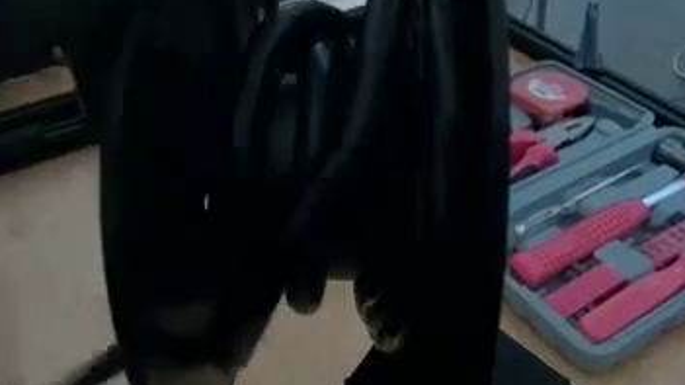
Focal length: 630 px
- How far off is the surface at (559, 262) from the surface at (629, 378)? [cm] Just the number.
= 7.6
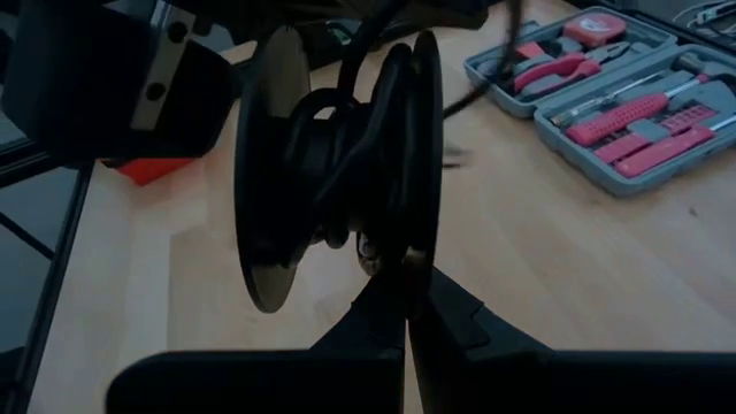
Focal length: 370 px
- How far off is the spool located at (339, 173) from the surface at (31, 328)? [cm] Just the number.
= 43.1
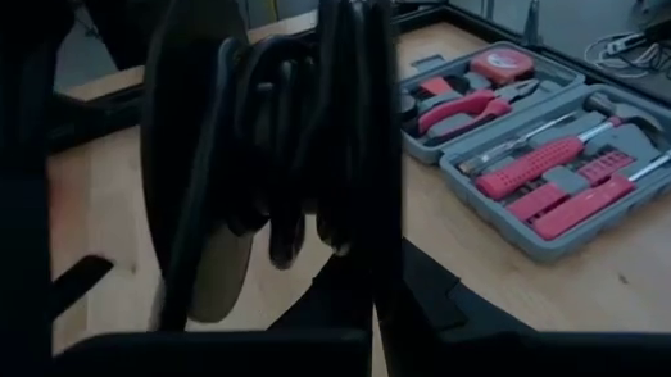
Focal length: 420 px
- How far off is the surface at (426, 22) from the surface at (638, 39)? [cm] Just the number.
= 198.9
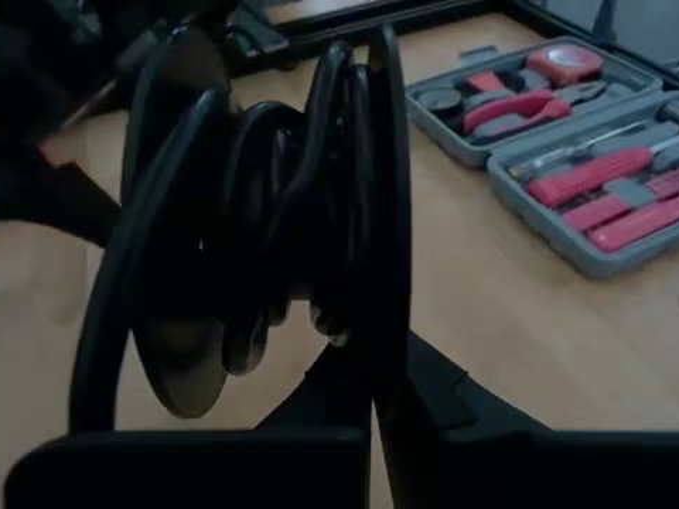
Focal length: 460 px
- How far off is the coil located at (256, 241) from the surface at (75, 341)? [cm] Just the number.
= 27.1
